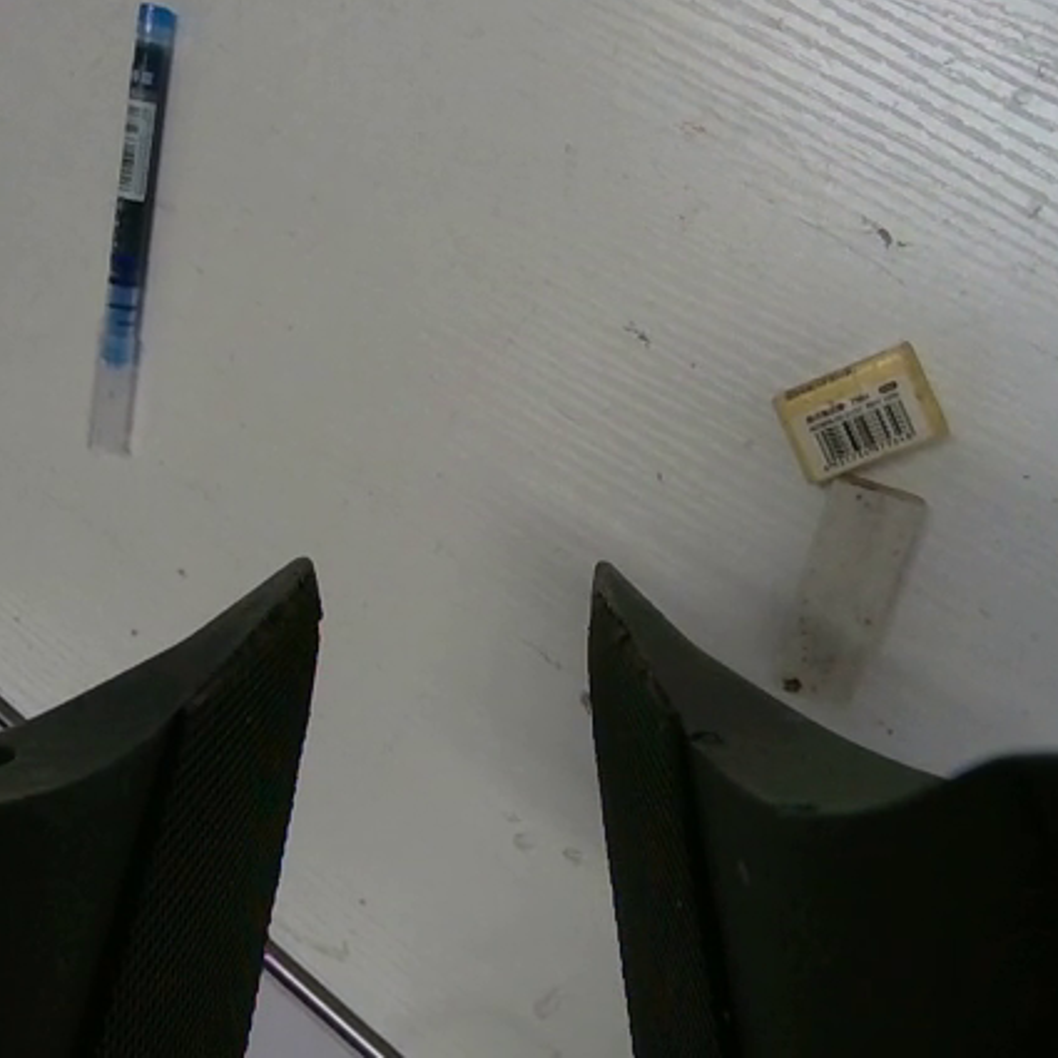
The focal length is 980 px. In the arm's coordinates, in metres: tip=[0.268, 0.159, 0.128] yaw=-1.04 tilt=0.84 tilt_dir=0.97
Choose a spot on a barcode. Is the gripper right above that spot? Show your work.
Barcode: at (882, 424)
Spot straight below the gripper: (663, 483)
Gap right in the image ≈ 0.053 m
Gap up in the image ≈ 0.020 m
Image right, in the arm's axes = (cos(yaw), sin(yaw)) = (cos(-1.04), sin(-1.04)) = (0.506, -0.862)
Image up, in the arm's axes = (-sin(yaw), cos(yaw)) = (0.862, 0.506)
Move = gap right × image right + gap up × image up = 0.053 × (0.506, -0.862) + 0.020 × (0.862, 0.506) = (0.044, -0.036) m
New position = tip + move = (0.268, 0.159) + (0.044, -0.036) = (0.312, 0.123) m
Distance to move = √(0.044² + (-0.036)²) = 0.057 m
Lined up (within 0.02 m)? 0.057 ≥ 0.02, so no
